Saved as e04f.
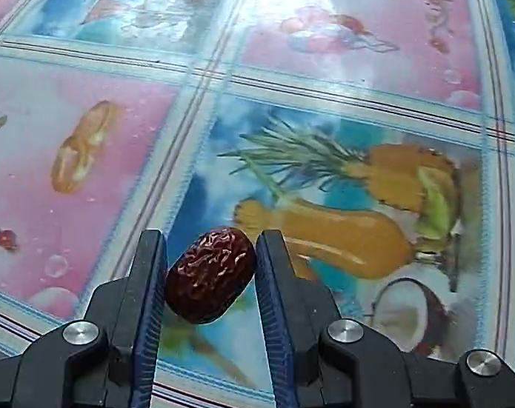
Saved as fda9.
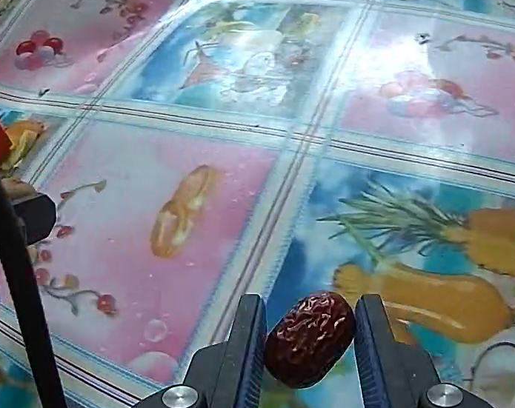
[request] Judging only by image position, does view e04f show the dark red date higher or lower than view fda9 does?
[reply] higher
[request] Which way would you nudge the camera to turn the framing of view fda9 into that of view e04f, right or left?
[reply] right
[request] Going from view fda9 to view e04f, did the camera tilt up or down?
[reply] down
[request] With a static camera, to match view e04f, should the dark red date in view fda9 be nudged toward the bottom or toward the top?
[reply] toward the top
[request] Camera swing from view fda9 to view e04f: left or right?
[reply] right
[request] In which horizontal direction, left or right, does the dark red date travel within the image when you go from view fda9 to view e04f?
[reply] left
